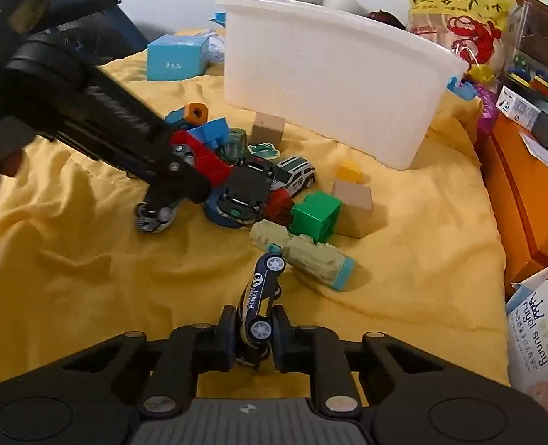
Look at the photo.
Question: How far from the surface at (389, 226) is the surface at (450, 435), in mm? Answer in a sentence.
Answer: A straight line from the surface at (450, 435) to the surface at (389, 226) would be 206 millimeters long.

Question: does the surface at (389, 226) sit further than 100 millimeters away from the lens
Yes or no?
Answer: Yes.

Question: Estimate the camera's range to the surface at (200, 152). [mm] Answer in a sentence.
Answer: Along the camera's viewing axis, the surface at (200, 152) is 240 millimeters out.

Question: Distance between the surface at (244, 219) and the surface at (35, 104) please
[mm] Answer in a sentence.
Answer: A straight line from the surface at (244, 219) to the surface at (35, 104) would be 143 millimeters long.

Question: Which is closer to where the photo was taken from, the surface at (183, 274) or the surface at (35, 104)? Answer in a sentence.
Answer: The nearer to the camera, of the surface at (183, 274) and the surface at (35, 104), is the surface at (35, 104).

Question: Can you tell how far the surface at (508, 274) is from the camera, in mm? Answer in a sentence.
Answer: By my estimate, the surface at (508, 274) is 221 millimeters from the camera.

